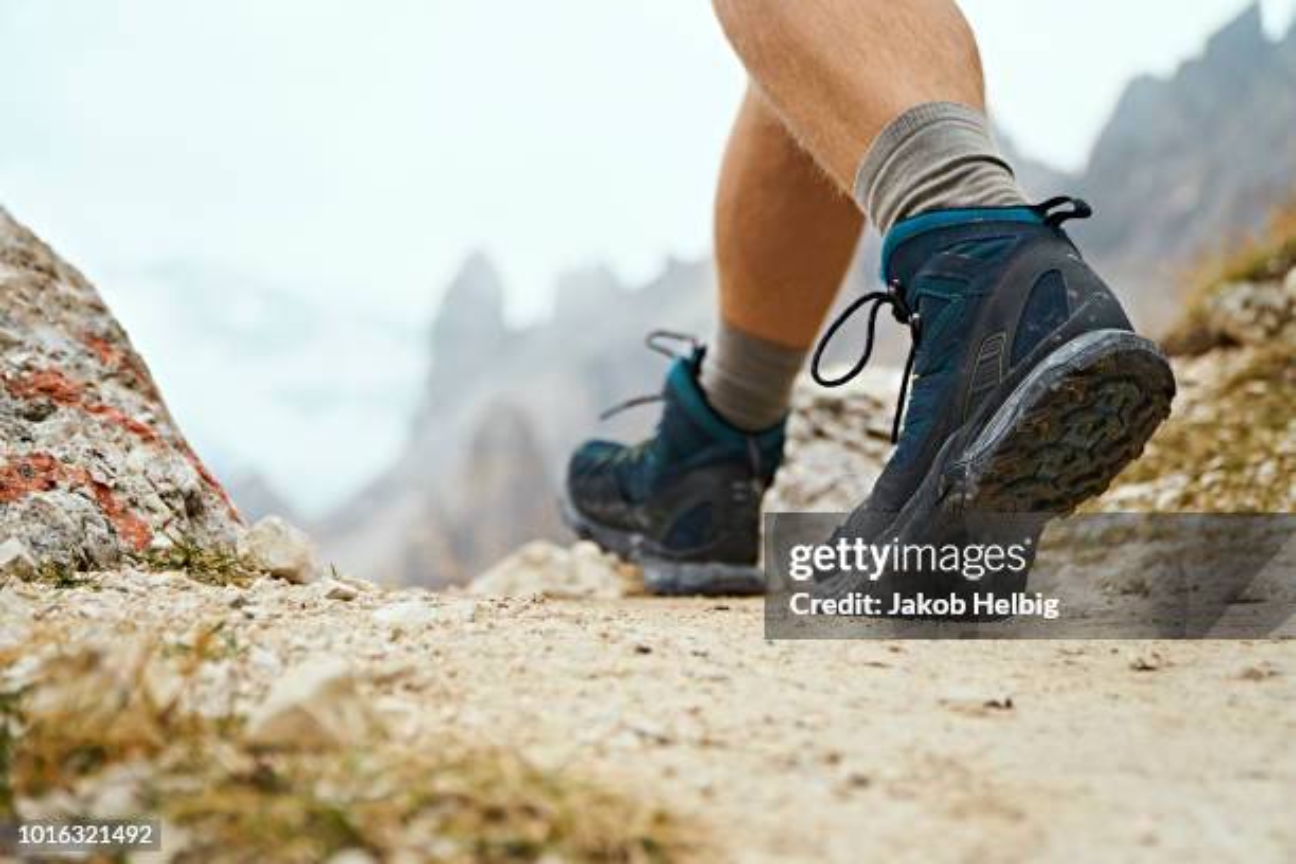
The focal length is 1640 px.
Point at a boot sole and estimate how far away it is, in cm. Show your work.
Location: (1034, 458)
Endpoints: (826, 594), (1157, 348)
Span in the image = sqrt((1157 - 826)**2 + (594 - 348)**2) = 412 px
Real span ~ 22.9 cm
Depth = focal length * real span / span in the image = 1640 * 22.9 / 412 = 91.2 cm
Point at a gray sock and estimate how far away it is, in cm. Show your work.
Location: (934, 166)
Endpoints: (856, 181), (1002, 155)
Span in the image = sqrt((1002 - 856)**2 + (181 - 155)**2) = 148 px
Real span ~ 8.6 cm
Depth = focal length * real span / span in the image = 1640 * 8.6 / 148 = 95.3 cm
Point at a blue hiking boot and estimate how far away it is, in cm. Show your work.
Location: (1000, 386)
Endpoints: (966, 589), (1034, 208)
Span in the image = sqrt((1034 - 966)**2 + (589 - 208)**2) = 387 px
Real span ~ 21.9 cm
Depth = focal length * real span / span in the image = 1640 * 21.9 / 387 = 92.8 cm
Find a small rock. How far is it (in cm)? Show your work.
Location: (555, 572)
Endpoints: (473, 581), (632, 570)
Span in the image = sqrt((632 - 473)**2 + (581 - 570)**2) = 159 px
Real span ~ 17.6 cm
Depth = focal length * real span / span in the image = 1640 * 17.6 / 159 = 181.5 cm
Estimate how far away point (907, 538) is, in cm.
94.3
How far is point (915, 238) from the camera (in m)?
0.95
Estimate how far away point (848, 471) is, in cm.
188.3
